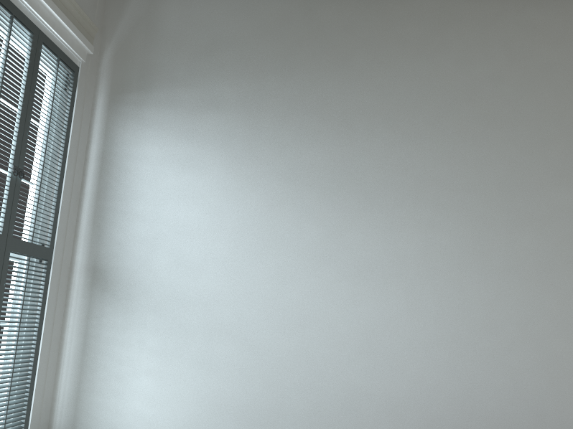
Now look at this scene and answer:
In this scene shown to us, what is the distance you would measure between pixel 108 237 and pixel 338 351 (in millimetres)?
1345

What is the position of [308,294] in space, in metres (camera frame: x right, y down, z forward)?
(0.11, 0.40, 3.22)

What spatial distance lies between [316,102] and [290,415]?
1.62 metres

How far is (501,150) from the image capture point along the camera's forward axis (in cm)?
325

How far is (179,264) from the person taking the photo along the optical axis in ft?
10.9

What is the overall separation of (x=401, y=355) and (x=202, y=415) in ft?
3.38

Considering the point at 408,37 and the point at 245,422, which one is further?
the point at 408,37

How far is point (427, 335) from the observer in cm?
312

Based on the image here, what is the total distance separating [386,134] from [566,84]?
3.12 ft

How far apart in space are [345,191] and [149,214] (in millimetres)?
1045

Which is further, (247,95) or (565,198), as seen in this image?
(247,95)

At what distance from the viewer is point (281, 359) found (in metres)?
3.17

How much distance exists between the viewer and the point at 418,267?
3.19 metres

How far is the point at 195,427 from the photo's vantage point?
124 inches

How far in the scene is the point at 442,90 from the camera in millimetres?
3341

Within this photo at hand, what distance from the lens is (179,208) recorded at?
337cm

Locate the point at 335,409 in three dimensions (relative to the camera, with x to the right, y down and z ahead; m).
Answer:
(0.24, 0.95, 3.10)

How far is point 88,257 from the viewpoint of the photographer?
133 inches

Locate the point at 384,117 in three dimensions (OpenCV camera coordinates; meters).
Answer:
(0.51, -0.51, 3.35)

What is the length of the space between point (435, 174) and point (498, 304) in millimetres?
714

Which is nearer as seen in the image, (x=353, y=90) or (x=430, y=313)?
(x=430, y=313)
